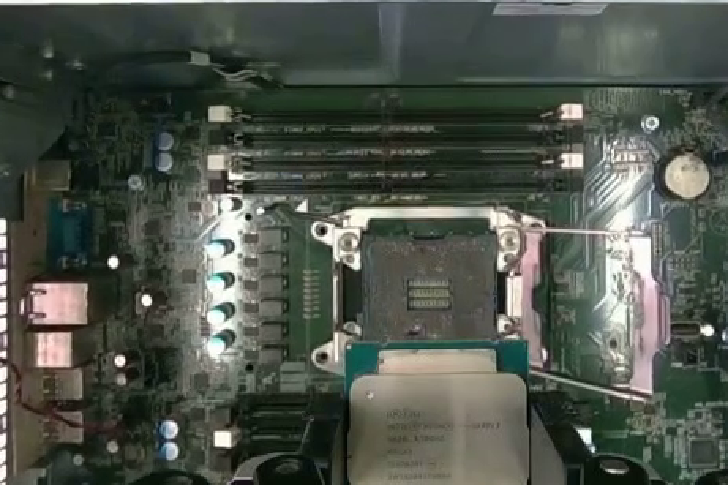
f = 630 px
<question>Tell me how far it is between the coin battery near (681, 174) and the motherboard socket near (425, 289).</question>
<answer>12.3 centimetres</answer>
<question>With the gripper opened to 1.1 centimetres, will the coin battery fit between the fingers? (yes/no)</question>
<answer>no</answer>
